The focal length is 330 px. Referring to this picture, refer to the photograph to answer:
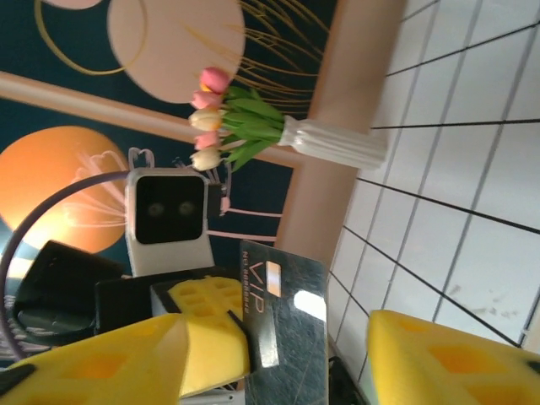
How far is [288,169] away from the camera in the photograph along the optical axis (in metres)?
0.706

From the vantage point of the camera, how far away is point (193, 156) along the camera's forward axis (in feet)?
1.790

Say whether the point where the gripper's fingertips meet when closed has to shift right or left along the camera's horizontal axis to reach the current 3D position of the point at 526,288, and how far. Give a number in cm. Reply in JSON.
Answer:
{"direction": "right", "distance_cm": 22.4}

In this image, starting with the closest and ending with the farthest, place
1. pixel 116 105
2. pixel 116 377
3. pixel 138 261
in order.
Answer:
pixel 116 377 → pixel 138 261 → pixel 116 105

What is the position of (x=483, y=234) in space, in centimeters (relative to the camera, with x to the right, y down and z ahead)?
(22.4, 3.0, 34.5)

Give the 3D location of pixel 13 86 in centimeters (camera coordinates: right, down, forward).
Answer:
(-46.2, -21.6, 59.6)

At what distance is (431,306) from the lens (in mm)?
395

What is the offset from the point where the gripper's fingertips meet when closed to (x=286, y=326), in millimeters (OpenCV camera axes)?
(3, 5, 14)

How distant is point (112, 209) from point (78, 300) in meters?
0.466

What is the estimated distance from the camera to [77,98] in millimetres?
617

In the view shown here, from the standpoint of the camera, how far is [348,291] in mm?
600

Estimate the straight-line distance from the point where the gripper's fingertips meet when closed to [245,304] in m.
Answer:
0.040

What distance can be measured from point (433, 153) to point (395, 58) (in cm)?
25.5

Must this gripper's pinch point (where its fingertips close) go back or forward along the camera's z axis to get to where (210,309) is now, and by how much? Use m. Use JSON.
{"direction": "forward", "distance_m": 0.058}

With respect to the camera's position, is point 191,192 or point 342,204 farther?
point 342,204

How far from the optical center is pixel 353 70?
68.7cm

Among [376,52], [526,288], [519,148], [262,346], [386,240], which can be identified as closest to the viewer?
[262,346]

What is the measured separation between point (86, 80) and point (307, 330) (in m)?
0.680

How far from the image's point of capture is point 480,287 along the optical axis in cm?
33.6

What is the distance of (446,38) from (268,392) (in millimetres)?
530

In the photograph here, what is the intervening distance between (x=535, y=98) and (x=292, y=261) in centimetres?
35.4

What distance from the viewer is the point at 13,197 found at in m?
0.635

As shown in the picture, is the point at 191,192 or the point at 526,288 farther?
the point at 526,288

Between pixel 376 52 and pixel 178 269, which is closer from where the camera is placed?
pixel 178 269

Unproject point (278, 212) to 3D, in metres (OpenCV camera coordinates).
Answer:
(0.020, 0.013, 0.721)

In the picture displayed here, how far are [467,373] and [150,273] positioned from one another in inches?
6.83

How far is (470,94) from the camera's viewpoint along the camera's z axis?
40.4cm
